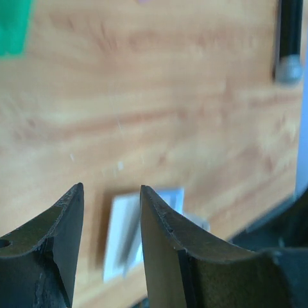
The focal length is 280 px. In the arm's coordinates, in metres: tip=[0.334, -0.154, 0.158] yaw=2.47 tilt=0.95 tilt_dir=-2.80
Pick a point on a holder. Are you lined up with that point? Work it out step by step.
Holder: at (123, 224)
Where the gripper would land, going straight down: (20, 158)
Gap right in the image ≈ 0.114 m
Gap up in the image ≈ -0.086 m
Image right, in the arm's axes = (cos(yaw), sin(yaw)) = (cos(2.47), sin(2.47)) = (-0.783, 0.622)
Image up, in the arm's axes = (-sin(yaw), cos(yaw)) = (-0.622, -0.783)
Move = gap right × image right + gap up × image up = 0.114 × (-0.783, 0.622) + (-0.086) × (-0.622, -0.783) = (-0.036, 0.138) m
Target = tip + move = (0.334, -0.154) + (-0.036, 0.138) = (0.298, -0.016) m
Length of the move = √((-0.036)² + 0.138²) = 0.143 m
Lined up (within 0.02 m)? 0.143 ≥ 0.02, so no
